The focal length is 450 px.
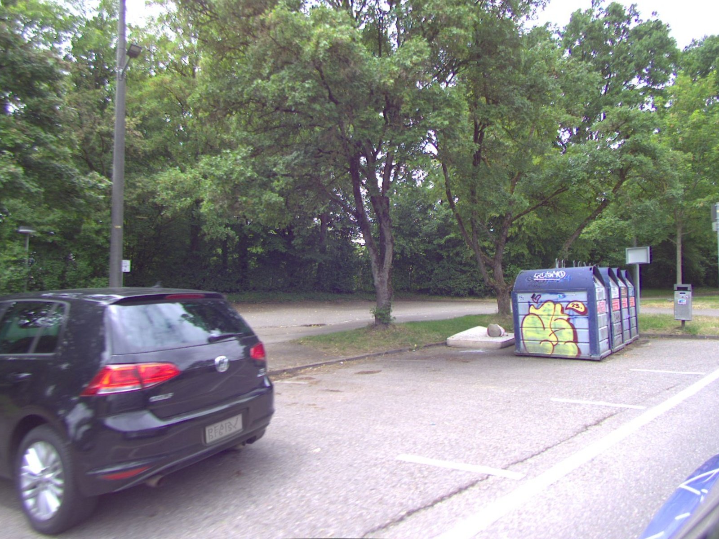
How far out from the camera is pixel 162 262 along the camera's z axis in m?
23.3

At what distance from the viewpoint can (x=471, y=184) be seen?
11.2m

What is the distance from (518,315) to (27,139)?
10.7 meters

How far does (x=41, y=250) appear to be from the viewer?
705 inches

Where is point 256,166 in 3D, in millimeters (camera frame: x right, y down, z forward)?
(-2155, -2058, 9179)

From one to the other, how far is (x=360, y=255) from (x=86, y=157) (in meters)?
17.7

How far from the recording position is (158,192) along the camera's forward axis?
18.8 metres

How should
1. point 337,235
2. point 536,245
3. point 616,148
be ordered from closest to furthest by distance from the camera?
point 616,148
point 536,245
point 337,235

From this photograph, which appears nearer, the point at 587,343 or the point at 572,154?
the point at 587,343

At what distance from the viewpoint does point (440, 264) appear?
91.7 ft

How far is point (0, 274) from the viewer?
17.2 m

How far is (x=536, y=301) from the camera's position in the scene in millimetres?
8859

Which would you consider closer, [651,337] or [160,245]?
[651,337]

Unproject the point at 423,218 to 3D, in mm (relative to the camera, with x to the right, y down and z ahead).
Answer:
(4118, -3115, 28826)

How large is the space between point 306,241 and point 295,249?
2.81ft

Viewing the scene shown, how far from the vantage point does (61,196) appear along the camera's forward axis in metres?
10.8

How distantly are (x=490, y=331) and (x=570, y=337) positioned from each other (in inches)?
118

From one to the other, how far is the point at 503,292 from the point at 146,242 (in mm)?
18683

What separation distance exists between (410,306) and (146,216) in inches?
585

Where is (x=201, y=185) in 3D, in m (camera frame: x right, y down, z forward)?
(-3.28, -1.67, 9.11)

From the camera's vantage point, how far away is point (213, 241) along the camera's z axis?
2473 cm

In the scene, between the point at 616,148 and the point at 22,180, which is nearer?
the point at 22,180

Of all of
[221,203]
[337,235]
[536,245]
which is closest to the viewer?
[221,203]
